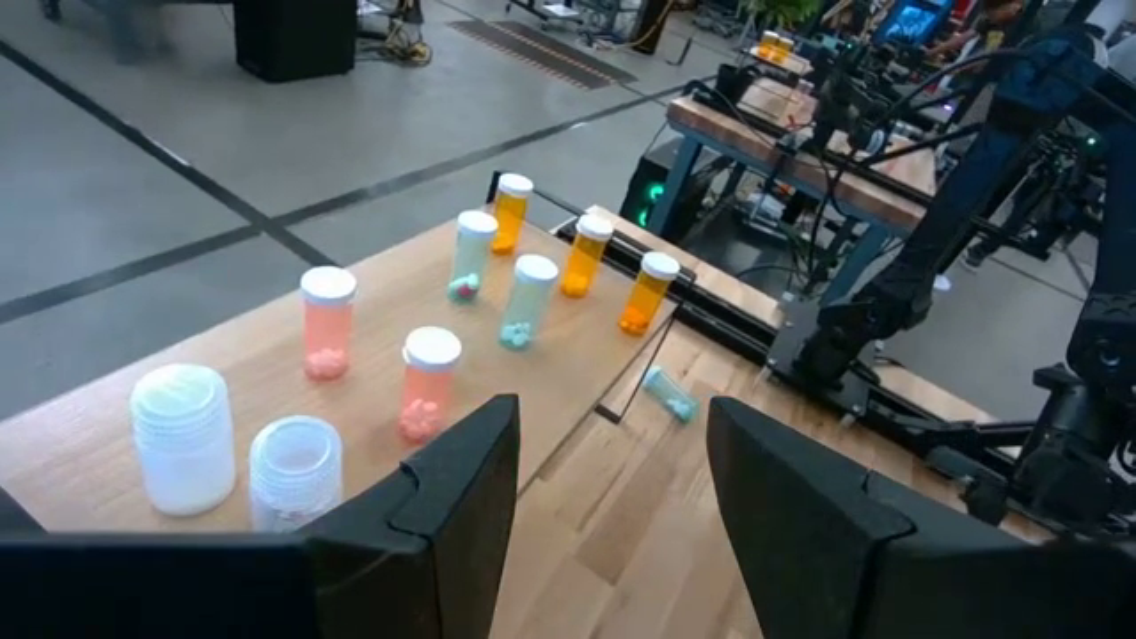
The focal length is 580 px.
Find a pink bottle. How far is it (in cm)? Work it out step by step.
Location: (329, 286)
Edge pixels: (304, 323), (350, 323)
Apparent span = 350 − 304 = 46 px
Real span ≈ 2.2 cm
Distance from the camera = focal length × real span ÷ apparent span = 580 × 2.2 ÷ 46 = 27.7 cm
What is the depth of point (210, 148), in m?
2.341
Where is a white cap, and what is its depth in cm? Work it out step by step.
Location: (432, 348)
Edge pixels: (405, 345), (460, 352)
Apparent span = √((460 − 405)² + (352 − 345)²) = 55 px
Real span ≈ 2.6 cm
Distance from the camera = focal length × real span ÷ apparent span = 580 × 2.6 ÷ 55 = 27.4 cm
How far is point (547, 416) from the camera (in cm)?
34.3
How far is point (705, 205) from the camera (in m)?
2.650
